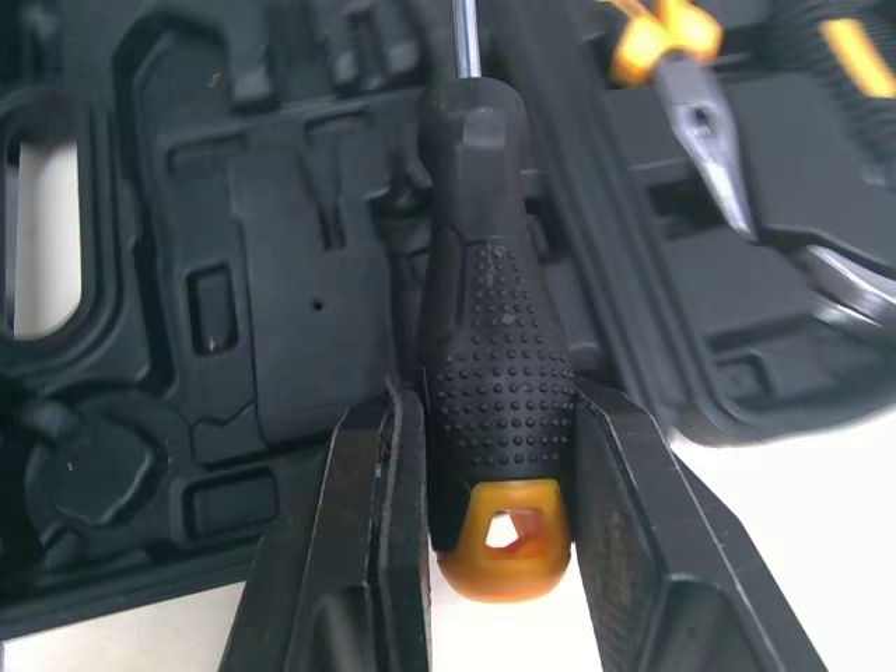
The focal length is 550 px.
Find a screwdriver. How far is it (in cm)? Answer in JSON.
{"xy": [499, 381], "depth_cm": 7.8}
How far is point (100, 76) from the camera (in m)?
0.188
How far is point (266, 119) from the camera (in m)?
0.195
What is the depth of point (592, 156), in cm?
17.0
